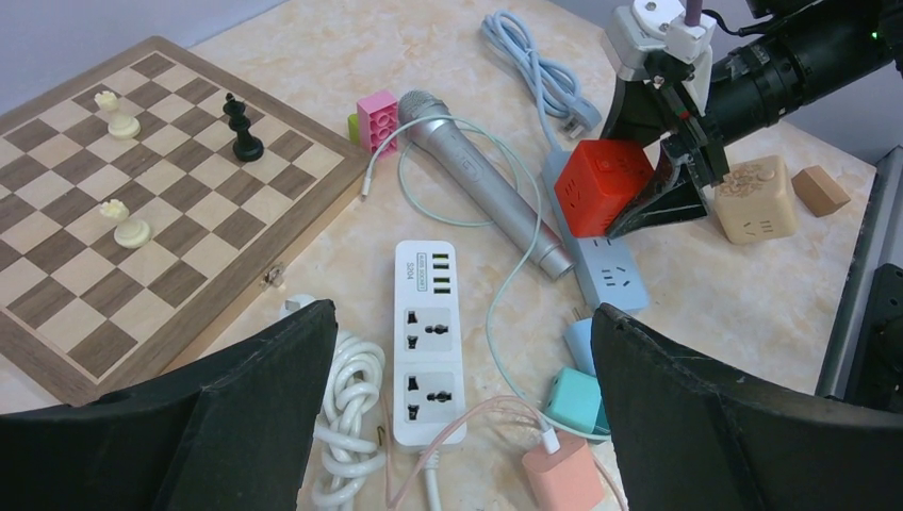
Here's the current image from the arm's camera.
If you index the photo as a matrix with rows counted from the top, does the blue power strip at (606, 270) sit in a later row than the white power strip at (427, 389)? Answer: No
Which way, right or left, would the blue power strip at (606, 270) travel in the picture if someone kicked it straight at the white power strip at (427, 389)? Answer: Left
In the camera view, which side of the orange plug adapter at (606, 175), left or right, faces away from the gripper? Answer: Right
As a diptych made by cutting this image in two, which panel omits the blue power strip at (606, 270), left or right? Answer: Left
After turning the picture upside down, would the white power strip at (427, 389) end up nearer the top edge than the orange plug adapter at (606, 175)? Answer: Yes
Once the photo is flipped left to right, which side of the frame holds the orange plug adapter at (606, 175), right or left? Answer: Left
